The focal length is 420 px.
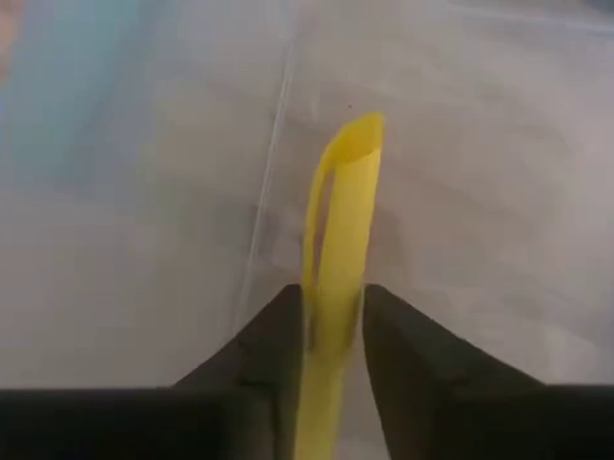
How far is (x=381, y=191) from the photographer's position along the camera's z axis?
0.427ft

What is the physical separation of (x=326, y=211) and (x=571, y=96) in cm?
9.8

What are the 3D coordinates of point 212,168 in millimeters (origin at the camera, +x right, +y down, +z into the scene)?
(-27, -18, 119)

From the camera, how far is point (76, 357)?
111mm

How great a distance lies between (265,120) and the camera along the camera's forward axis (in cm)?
12.2

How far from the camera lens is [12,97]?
10.6cm

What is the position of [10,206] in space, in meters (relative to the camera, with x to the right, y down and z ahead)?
(-0.078, -0.006, 0.106)

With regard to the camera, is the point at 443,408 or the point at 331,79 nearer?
the point at 443,408

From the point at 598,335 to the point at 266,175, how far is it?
0.128m

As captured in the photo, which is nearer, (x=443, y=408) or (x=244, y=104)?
(x=443, y=408)

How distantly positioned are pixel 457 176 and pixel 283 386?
10.0cm

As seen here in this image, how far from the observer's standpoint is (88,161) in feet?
0.363

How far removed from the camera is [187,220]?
117 mm

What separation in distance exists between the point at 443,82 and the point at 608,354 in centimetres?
11.1

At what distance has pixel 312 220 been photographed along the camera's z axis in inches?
4.93

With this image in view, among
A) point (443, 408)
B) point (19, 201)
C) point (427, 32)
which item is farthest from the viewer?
point (427, 32)

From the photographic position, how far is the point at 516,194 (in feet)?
0.469
